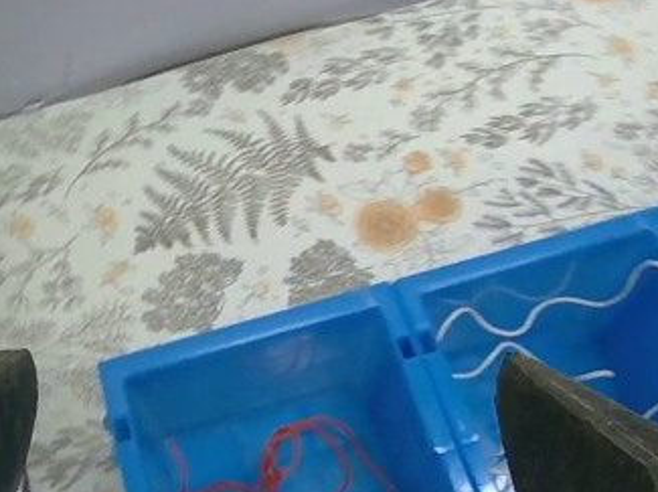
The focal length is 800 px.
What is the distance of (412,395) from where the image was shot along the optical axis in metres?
0.379

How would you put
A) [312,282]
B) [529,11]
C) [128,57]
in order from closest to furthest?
1. [312,282]
2. [128,57]
3. [529,11]

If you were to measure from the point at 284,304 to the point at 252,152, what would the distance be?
122mm

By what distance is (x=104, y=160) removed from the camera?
1.851ft

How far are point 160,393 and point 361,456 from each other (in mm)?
134

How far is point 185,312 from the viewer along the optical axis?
20.12 inches

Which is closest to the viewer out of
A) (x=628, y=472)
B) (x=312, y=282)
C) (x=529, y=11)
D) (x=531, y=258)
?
(x=628, y=472)

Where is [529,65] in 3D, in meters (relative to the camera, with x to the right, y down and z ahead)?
(0.152, -0.137, 0.624)

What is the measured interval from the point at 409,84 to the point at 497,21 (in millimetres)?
97

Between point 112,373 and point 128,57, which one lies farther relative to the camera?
point 128,57

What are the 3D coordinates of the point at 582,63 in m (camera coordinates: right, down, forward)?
(0.193, -0.139, 0.628)

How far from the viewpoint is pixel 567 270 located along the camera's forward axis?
0.436 m

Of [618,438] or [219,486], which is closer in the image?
[618,438]

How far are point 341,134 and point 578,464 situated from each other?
1.594 ft

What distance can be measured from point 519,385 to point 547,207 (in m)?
0.443

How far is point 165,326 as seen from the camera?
506 millimetres

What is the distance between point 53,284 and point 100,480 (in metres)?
0.137

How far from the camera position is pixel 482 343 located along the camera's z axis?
46.2 cm

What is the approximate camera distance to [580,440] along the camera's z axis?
11.2cm

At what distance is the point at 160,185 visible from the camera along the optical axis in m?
0.557

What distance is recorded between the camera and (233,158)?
22.45 inches

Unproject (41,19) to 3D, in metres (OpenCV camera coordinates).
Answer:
(-0.191, -0.150, 0.520)

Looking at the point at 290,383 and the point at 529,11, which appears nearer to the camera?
the point at 290,383
